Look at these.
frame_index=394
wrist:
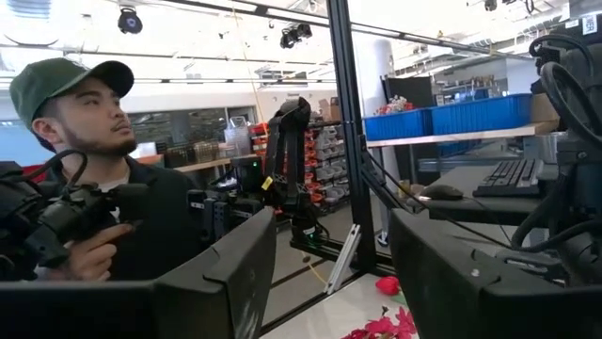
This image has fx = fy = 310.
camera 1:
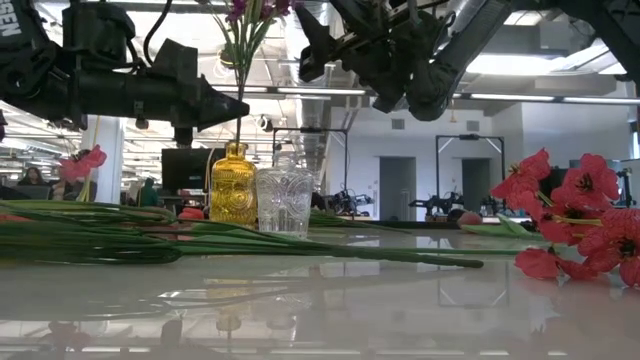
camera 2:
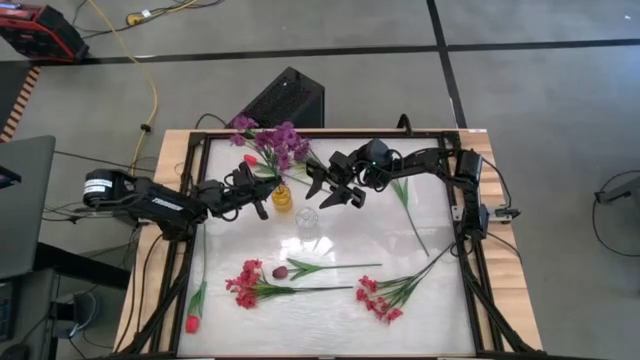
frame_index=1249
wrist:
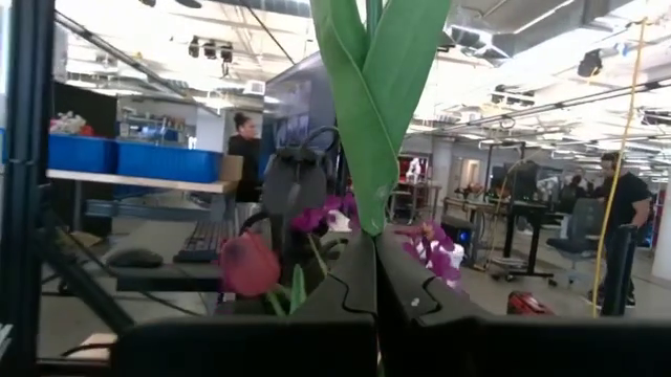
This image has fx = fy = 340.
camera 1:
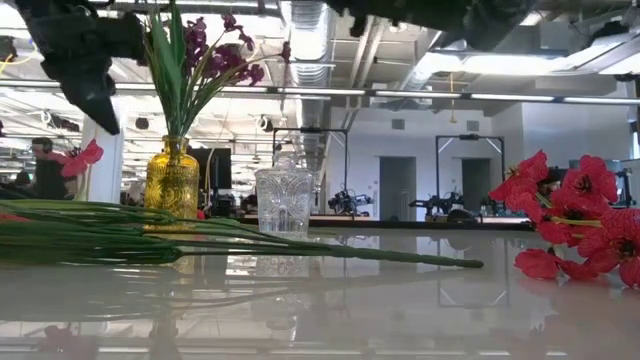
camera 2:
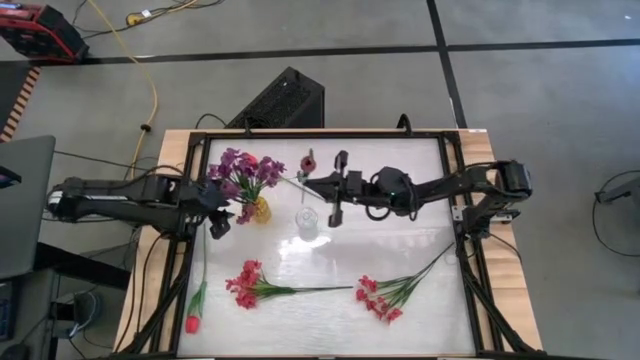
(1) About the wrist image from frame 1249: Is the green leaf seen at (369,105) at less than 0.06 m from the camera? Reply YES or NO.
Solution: NO
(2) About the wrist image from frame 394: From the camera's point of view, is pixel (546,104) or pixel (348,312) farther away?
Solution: pixel (546,104)
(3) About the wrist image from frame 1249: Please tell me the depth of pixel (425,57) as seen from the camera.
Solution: 0.10 m
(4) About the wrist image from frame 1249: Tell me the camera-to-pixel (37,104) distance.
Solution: 0.42 m
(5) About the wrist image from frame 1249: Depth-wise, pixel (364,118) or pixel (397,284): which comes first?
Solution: pixel (397,284)
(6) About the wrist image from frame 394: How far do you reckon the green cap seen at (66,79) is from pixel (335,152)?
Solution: 3.44 m
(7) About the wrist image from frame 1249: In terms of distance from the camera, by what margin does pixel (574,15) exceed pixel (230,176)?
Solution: 0.90 m
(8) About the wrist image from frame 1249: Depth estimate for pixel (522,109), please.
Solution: 4.67 m
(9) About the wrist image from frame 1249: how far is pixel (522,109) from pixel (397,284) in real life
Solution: 5.37 m
